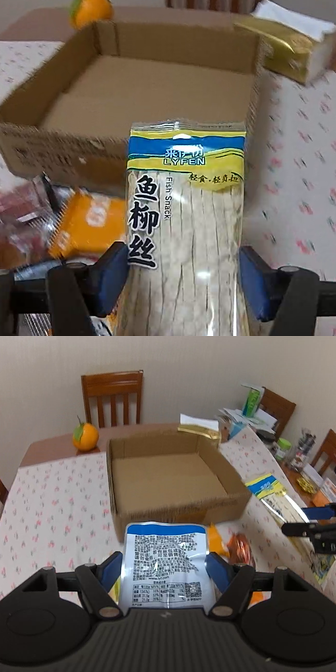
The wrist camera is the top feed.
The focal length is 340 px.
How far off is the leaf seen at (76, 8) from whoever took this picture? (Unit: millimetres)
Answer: 558 millimetres
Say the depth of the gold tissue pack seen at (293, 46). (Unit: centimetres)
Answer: 43.7 centimetres
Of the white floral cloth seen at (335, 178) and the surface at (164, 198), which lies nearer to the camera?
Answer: the surface at (164, 198)
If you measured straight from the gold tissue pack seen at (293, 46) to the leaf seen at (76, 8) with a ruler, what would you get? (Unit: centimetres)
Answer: 37.7 centimetres
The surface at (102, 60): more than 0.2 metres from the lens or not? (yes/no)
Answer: yes
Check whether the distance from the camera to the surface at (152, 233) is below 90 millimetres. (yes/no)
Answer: no
